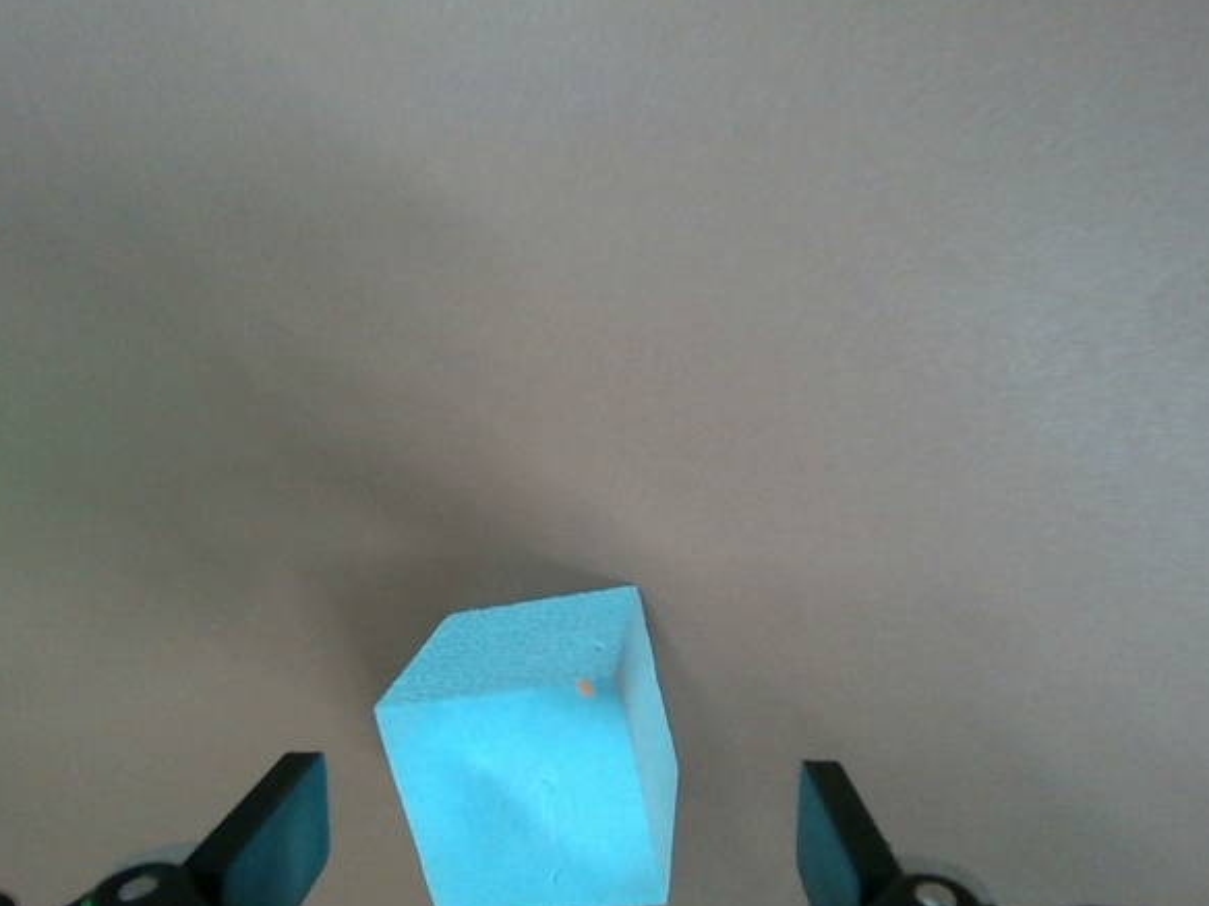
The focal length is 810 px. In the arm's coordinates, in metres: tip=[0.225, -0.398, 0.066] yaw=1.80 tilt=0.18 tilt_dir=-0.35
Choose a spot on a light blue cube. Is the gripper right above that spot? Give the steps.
Light blue cube: at (535, 768)
Where the gripper would land: (574, 763)
Error right in the image ≈ -0.009 m
Error up in the image ≈ -0.001 m
Image right, in the arm's axes = (cos(yaw), sin(yaw)) = (cos(1.80), sin(1.80)) = (-0.227, 0.974)
Image up, in the arm's axes = (-sin(yaw), cos(yaw)) = (-0.974, -0.227)
Move = error right · image right + error up · image up = -0.009 · (-0.227, 0.974) + (-0.001) · (-0.974, -0.227) = (0.003, -0.009) m
Goal = tip + move = (0.225, -0.398) + (0.003, -0.009) = (0.228, -0.407) m
Distance to move = √(0.003² + (-0.009)²) = 0.009 m
Lined up (within 0.02 m)? 0.009 < 0.02, so yes
